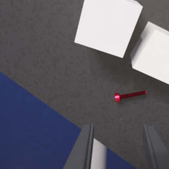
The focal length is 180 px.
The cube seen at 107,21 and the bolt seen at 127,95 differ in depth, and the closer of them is the cube.
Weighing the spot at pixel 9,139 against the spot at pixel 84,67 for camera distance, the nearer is the spot at pixel 84,67.
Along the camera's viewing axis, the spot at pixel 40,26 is 15.5cm out.
